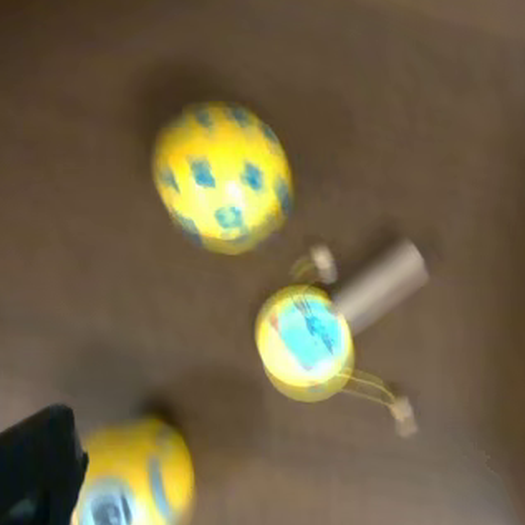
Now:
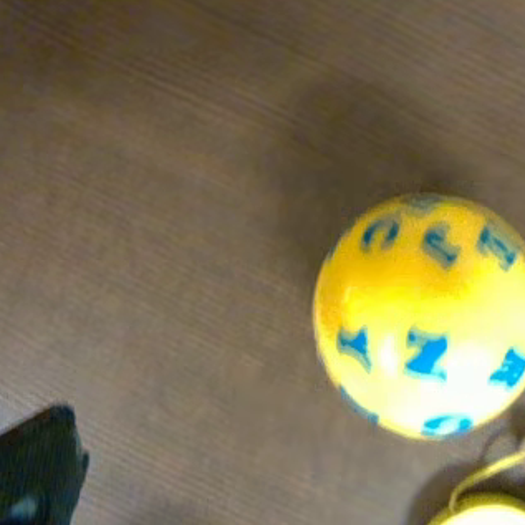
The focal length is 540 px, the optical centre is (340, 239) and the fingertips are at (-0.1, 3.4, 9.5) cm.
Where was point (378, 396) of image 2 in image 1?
[188, 206]
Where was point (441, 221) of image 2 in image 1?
[206, 109]
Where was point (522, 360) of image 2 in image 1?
[257, 170]
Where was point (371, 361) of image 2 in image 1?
[180, 188]
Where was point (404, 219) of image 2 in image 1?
[187, 111]
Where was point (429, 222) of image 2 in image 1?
[200, 111]
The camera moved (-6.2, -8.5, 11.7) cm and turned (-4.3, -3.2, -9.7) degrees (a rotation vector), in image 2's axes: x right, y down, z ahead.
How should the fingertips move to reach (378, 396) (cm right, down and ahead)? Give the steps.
In image 1: (188, 206)
Lens distortion: small
Corrected for the turn = (188, 206) rotated by (4.3, 3.2, 9.7) degrees = (230, 143)
Disparity in y = 143 − 396 = -253 px
Pixels from centre = 143 − 239 = -96 px
Depth = (focal length × move down − pixels from centre × move ahead) ÷ disparity = (540 × (-8.5) − (-96) × 11.7) ÷ (-253) = (-4590 − (-1123.2)) ÷ (-253) = -3466.8 ÷ (-253) = 13.7 cm
Right of the camera = (x − centre x) × depth ÷ focal length = (378 − 340) × 13.7 ÷ 540 = 1.0 cm
Down from the camera = (y − centre y) × depth ÷ focal length = (396 − 239) × 13.7 ÷ 540 = 4.0 cm
From the fingertips = (right, down, depth) − fingertips = (1.0, 4.0, 13.7) − (-0.1, 3.4, 9.5) = (1.1, 0.6, 4.2) cm
Between the fingers? no
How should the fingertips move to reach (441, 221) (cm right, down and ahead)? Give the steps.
In image 1: (206, 109)
Lens distortion: small
Corrected for the turn = (206, 109) rotated by (4.3, 3.2, 9.7) degrees = (262, 49)
Disparity in x = 262 − 441 = -179 px
Pixels from centre = 262 − 340 = -78 px
Depth = (focal length × move right − pixels from centre × move ahead) ÷ disparity = (540 × (-6.2) − (-78) × 11.7) ÷ (-179) = (-3348 − (-912.6)) ÷ (-179) = -2435.4 ÷ (-179) = 13.6 cm
Right of the camera = (x − centre x) × depth ÷ focal length = (441 − 340) × 13.6 ÷ 540 = 2.5 cm
Down from the camera = (y − centre y) × depth ÷ focal length = (221 − 239) × 13.6 ÷ 540 = -0.5 cm
From the fingertips = (right, down, depth) − fingertips = (2.5, -0.5, 13.6) − (-0.1, 3.4, 9.5) = (2.6, -3.9, 4.1) cm
Between the fingers? no
